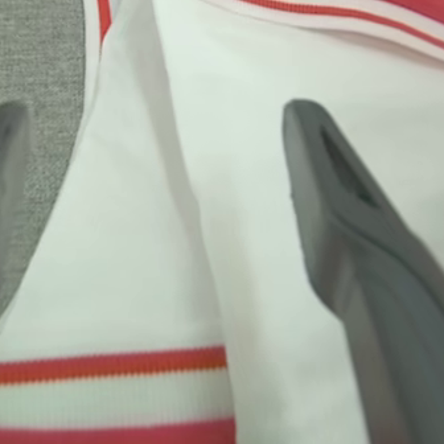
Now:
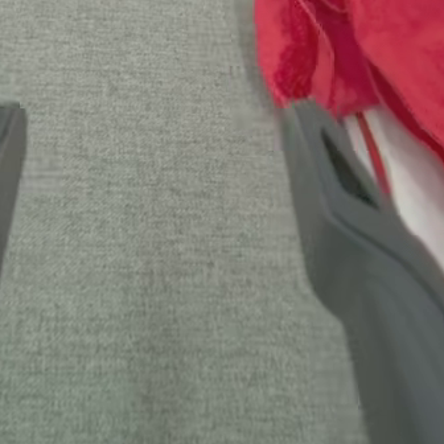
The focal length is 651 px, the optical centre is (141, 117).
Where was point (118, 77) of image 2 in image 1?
[45, 90]
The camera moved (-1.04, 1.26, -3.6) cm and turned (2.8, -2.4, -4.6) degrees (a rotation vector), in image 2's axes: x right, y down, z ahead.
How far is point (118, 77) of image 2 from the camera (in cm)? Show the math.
Match in image 1: (45, 90)
Lens distortion: small
Without the rotation = (45, 90) rotated by (-2.8, 2.4, 4.6) degrees = (74, 115)
Shift in x = 74 - 118 = -44 px
Pixels from centre = 74 - 141 = -67 px
Depth = (focal length * move right - pixels from centre * move ahead) / shift = (651 * (-1.04) - (-67) * (-3.6)) / (-44) = (-677.04 - 241.2) / (-44) = -918.24 / (-44) = 20.9 cm
